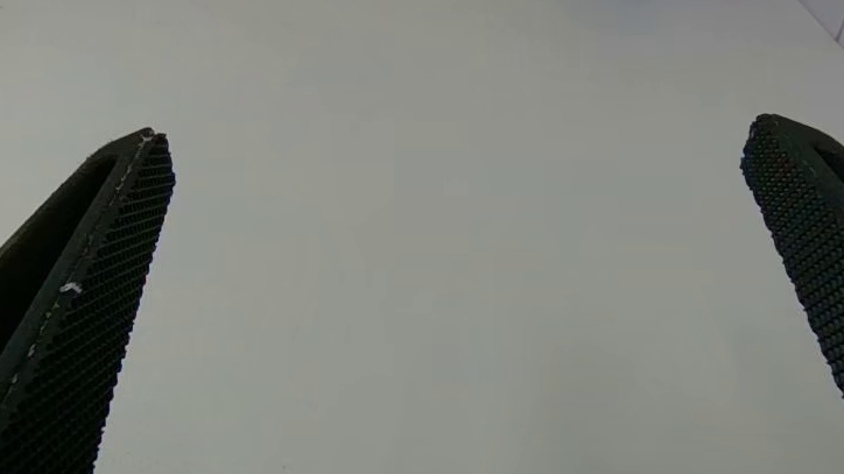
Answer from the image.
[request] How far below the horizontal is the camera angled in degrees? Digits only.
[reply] 43
